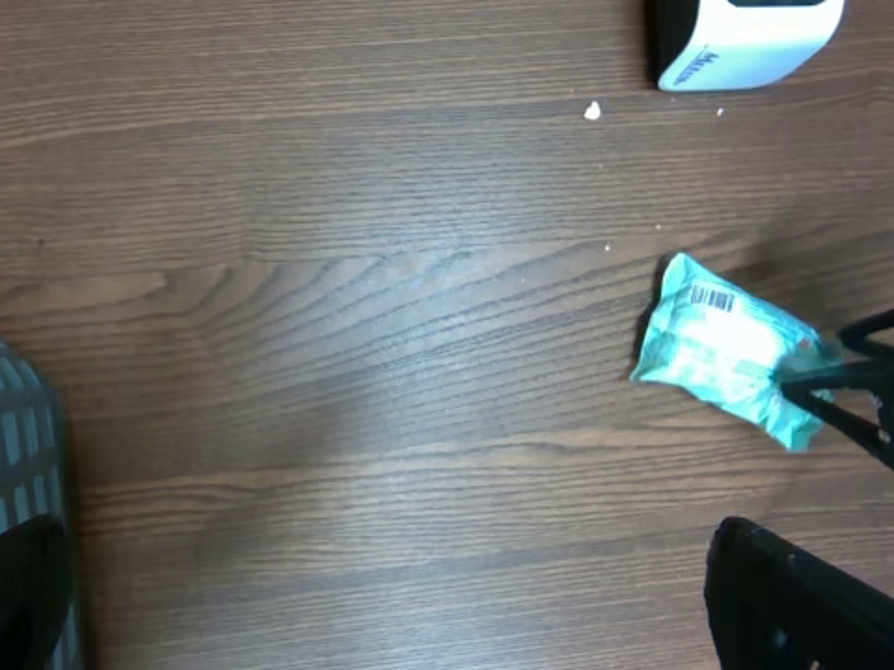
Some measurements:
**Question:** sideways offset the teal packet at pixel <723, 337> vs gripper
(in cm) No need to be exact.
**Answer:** 21 centimetres right

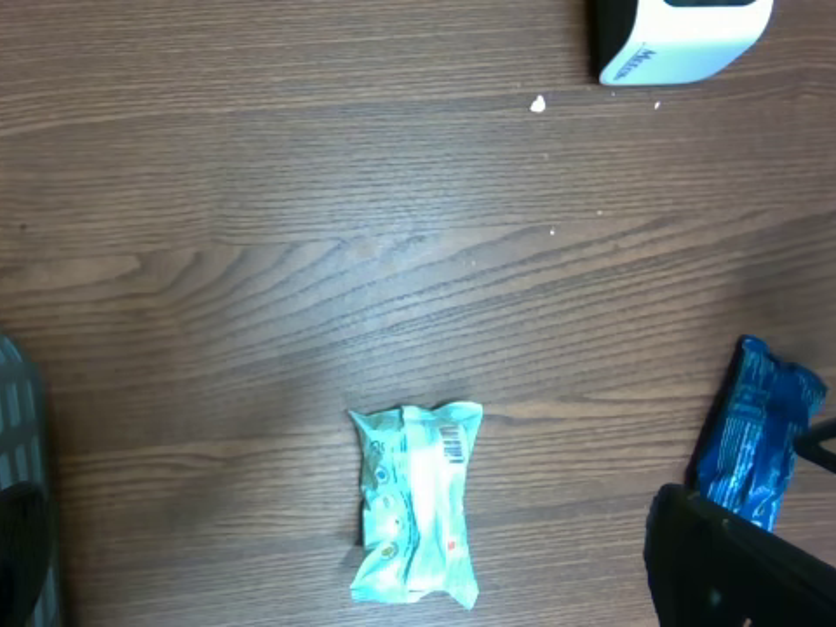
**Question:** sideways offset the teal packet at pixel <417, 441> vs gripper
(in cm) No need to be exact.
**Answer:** 5 centimetres right

